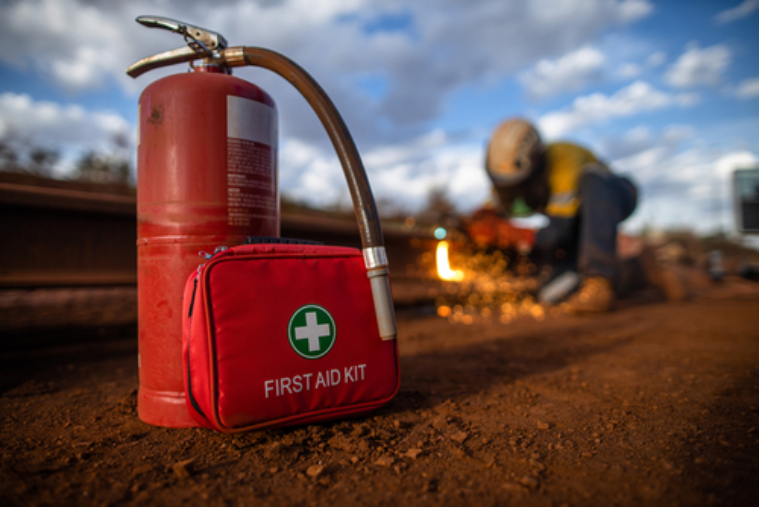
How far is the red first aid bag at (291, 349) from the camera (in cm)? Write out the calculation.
Endpoints: (183, 342), (397, 342)
True size ≈ 22.5 cm
Apparent size = 397 - 183 = 214 px
Focal length ≈ 500 px
Distance from the camera = focal length * true size / apparent size = 500 * 22.5 / 214 = 52.6 cm
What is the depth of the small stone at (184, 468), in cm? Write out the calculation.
Endpoints: (172, 468), (194, 468)
True size ≈ 2.0 cm
Apparent size = 194 - 172 = 22 px
Distance from the camera = focal length * true size / apparent size = 500 * 2.0 / 22 = 45.5 cm
